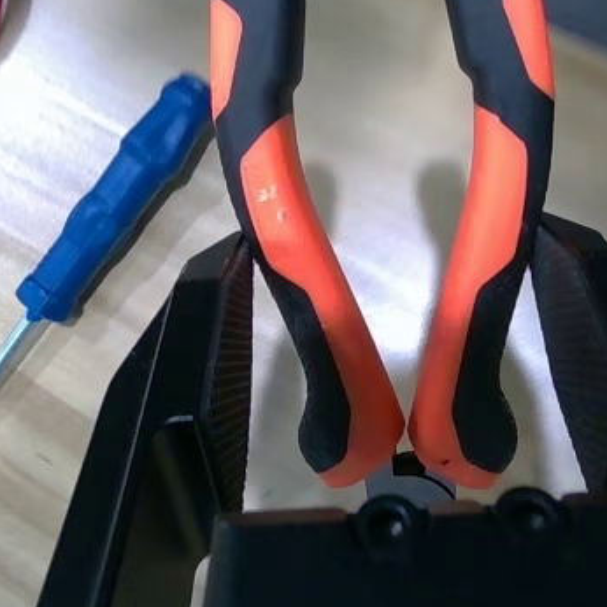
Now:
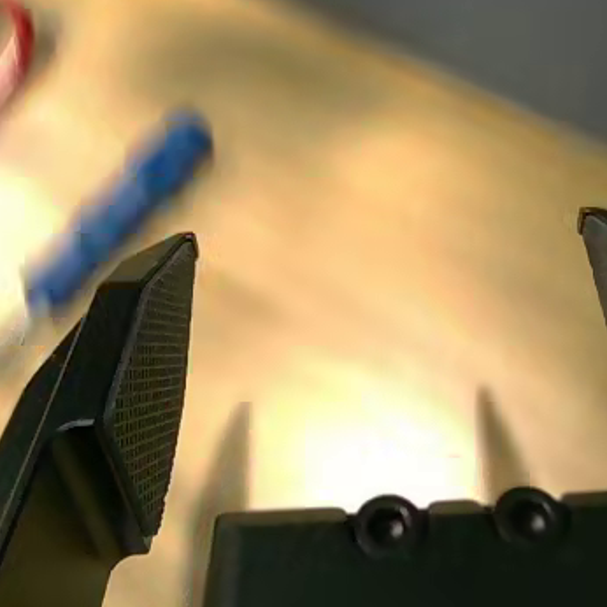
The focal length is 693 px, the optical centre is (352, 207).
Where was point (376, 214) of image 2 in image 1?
[404, 184]
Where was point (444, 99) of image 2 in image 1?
hidden
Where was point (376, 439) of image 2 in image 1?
hidden
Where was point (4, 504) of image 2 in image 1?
on the gripper
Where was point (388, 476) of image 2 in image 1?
hidden
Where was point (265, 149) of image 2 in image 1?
hidden
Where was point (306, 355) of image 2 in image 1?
hidden
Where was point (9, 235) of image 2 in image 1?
out of view
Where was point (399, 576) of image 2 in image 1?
on the gripper
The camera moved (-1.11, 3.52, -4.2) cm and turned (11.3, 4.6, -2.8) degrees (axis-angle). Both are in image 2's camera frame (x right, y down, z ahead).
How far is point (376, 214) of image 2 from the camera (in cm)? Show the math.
In image 1: (404, 184)
Lens distortion: small
Corrected for the turn = (404, 184) rotated by (-11.3, -4.6, 2.8) degrees = (346, 323)
Disparity in y = 323 - 214 = 109 px
Pixels from centre = 323 - 207 = 116 px
Depth = (focal length × move down - pixels from centre × move ahead) / disparity = (693 × 3.52 - 116 × (-4.2)) / 109 = (2439.36 - (-487.2)) / 109 = 2926.56 / 109 = 26.8 cm
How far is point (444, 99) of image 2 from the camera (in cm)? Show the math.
In image 1: hidden, so can't triangulate
Estimated depth ≈ 29.3 cm
